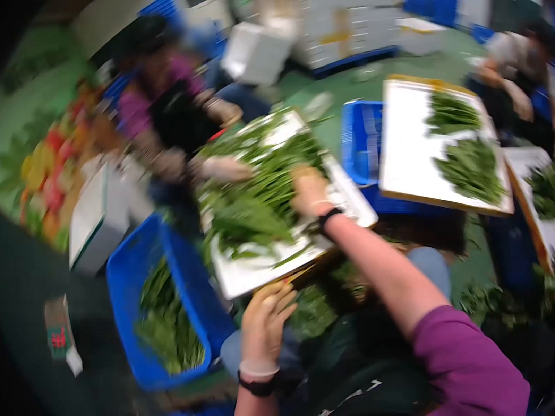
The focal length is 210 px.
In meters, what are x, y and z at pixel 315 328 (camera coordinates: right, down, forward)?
(0.138, 0.471, 0.725)

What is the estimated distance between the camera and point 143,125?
0.601 meters

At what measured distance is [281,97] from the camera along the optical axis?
143.9cm

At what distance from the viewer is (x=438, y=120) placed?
57.2cm

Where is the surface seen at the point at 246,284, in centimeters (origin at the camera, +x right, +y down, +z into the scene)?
(-8.4, 20.2, 53.6)

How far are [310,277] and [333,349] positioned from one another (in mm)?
424

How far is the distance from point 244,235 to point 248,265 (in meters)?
0.088

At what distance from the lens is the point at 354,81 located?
129.7cm

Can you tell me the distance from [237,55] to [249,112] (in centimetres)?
68.7

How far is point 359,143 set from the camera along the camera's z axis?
686mm

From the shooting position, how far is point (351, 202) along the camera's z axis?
0.561 meters

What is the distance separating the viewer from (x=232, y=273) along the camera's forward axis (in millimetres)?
566

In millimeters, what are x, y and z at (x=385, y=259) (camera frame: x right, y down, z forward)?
(185, 91, 329)

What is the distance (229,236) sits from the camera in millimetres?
612

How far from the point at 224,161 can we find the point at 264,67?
1.302 meters

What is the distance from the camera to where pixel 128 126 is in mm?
595
